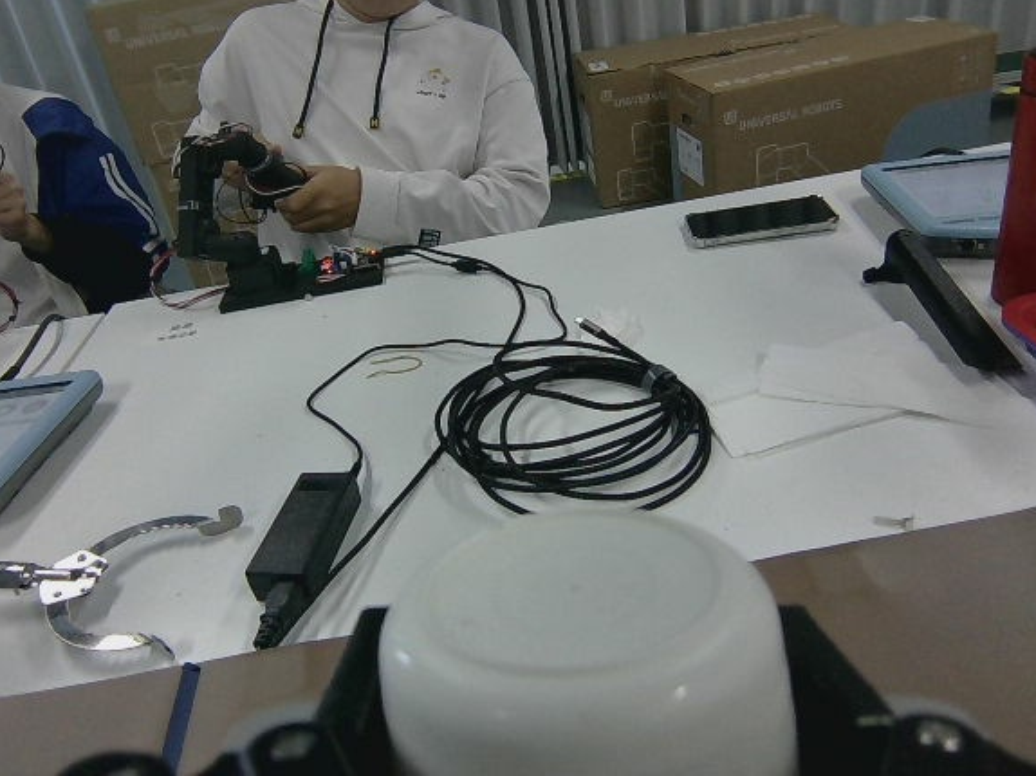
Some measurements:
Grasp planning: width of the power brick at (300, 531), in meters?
0.053m
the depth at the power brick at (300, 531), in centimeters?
60.0cm
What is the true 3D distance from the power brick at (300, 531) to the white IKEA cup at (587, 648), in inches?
20.7in
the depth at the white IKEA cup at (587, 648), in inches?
4.3in
